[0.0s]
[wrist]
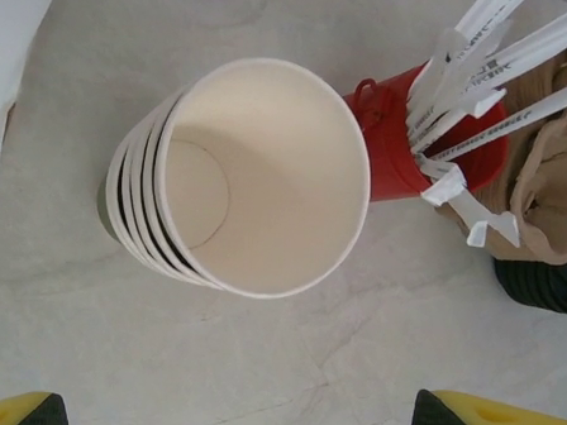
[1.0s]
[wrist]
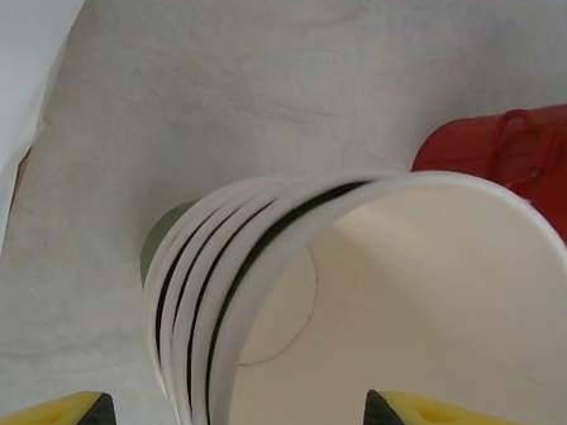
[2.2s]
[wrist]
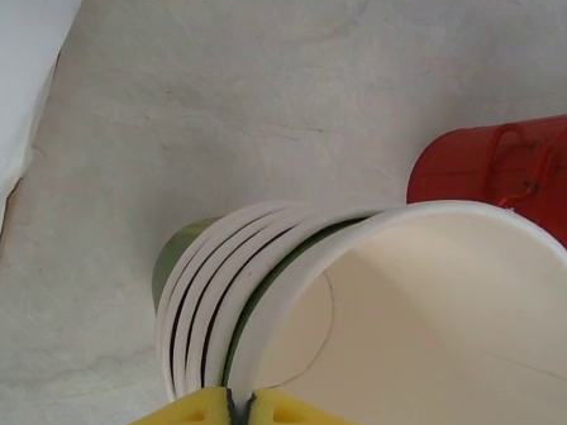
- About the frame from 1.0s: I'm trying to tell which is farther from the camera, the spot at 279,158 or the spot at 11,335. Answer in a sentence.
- Seen from the camera, of the spot at 279,158 and the spot at 11,335 the further one is the spot at 279,158.
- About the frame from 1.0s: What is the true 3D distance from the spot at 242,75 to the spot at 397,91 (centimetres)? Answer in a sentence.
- A straight line from the spot at 242,75 to the spot at 397,91 would be 10.2cm long.
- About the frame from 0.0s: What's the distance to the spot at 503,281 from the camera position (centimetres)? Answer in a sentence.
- The image puts the spot at 503,281 at a depth of 51.5cm.
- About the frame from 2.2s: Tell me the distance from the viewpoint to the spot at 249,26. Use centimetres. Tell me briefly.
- The spot at 249,26 appears at a camera distance of 27.7cm.
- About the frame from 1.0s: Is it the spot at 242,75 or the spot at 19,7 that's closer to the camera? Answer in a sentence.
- Depth-wise, of the spot at 242,75 and the spot at 19,7, the nearer is the spot at 19,7.
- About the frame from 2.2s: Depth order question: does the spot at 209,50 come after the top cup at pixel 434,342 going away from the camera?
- yes
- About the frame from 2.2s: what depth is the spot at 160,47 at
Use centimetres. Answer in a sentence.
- From where the picture was taken, the spot at 160,47 is about 25.9cm away.
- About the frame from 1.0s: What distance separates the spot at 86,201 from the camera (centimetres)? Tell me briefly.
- Measured from the camera, the spot at 86,201 is 24.7cm away.
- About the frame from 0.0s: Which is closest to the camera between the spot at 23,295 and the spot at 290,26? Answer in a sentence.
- Depth-wise, of the spot at 23,295 and the spot at 290,26, the nearer is the spot at 23,295.
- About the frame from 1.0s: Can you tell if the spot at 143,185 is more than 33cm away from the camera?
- no
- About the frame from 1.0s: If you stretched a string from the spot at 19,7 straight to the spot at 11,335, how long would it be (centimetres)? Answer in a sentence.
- The real-world distance between the spot at 19,7 and the spot at 11,335 is approximately 15.5cm.
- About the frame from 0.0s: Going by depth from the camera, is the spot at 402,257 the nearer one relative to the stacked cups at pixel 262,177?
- no
